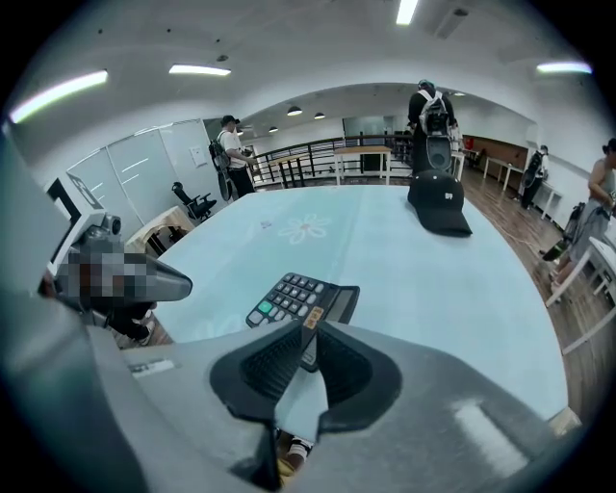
- what is distance of the spot at [361, 191] to the camera
Tell me briefly.
- 22.3 inches, roughly.
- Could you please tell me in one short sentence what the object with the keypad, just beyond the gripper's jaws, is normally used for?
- It is normally used for doing arithmetic.
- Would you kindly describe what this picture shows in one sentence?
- A wide-angle view past a gripper's jaws shows a calculator and a black cap on a pale blue table, with several people wearing backpacks standing around a bright room.
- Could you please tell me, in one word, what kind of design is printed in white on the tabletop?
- Flower
